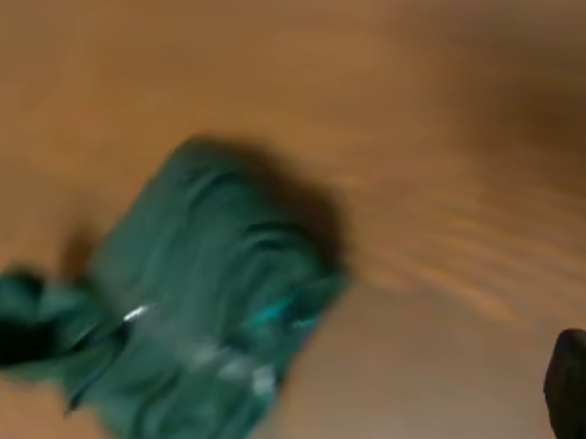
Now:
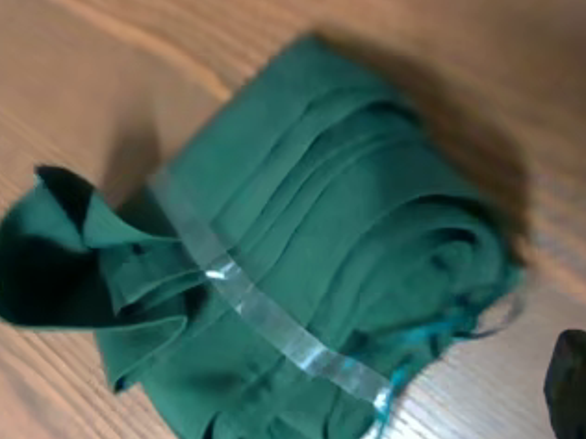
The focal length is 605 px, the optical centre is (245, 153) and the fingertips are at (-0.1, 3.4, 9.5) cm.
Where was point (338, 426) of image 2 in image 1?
[234, 407]
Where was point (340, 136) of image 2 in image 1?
[207, 202]
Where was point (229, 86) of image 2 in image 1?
[139, 186]
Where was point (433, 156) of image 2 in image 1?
[270, 204]
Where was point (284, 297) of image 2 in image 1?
[182, 319]
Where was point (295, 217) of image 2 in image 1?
[186, 262]
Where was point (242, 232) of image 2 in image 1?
[151, 281]
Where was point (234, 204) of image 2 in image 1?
[145, 263]
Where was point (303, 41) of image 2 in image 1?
[183, 146]
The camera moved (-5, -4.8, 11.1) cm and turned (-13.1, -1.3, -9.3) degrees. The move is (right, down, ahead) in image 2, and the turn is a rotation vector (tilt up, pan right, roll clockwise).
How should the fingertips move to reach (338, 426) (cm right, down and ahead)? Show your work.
In image 1: (234, 407)
Lens distortion: small
Corrected for the turn = (234, 407) rotated by (13.1, 1.3, 9.3) degrees = (221, 253)
Disparity in y = 253 - 426 = -173 px
Pixels from centre = 253 - 153 = 100 px
Depth = (focal length * move down - pixels from centre * move ahead) / disparity = (605 * (-4.8) - 100 * 11.1) / (-173) = (-2904 - 1110) / (-173) = -4014 / (-173) = 23.2 cm
Right of the camera = (x - centre x) * depth / focal length = (338 - 245) * 23.2 / 605 = 3.6 cm
Down from the camera = (y - centre y) * depth / focal length = (426 - 153) * 23.2 / 605 = 10.5 cm
Offset = (right, down, depth) - fingertips = (3.6, 10.5, 23.2) - (-0.1, 3.4, 9.5) = (3.7, 7.1, 13.7) cm
Would the fingertips close on that exact spot? no
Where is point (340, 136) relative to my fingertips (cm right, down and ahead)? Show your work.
In image 1: (207, 202)
Lens distortion: small
Corrected for the turn = (207, 202) rotated by (13.1, 1.3, 9.3) degrees = (224, 58)
Disparity in x = 224 - 340 = -116 px
Pixels from centre = 224 - 245 = -21 px
Depth = (focal length * move right - pixels from centre * move ahead) / disparity = (605 * (-5) - (-21) * 11.1) / (-116) = (-3025 - (-233.1)) / (-116) = -2791.9 / (-116) = 24.1 cm
Right of the camera = (x - centre x) * depth / focal length = (340 - 245) * 24.1 / 605 = 3.8 cm
Down from the camera = (y - centre y) * depth / focal length = (136 - 153) * 24.1 / 605 = -0.7 cm
Offset = (right, down, depth) - fingertips = (3.8, -0.7, 24.1) - (-0.1, 3.4, 9.5) = (3.9, -4.1, 14.6) cm
Would the fingertips close on that exact spot? no
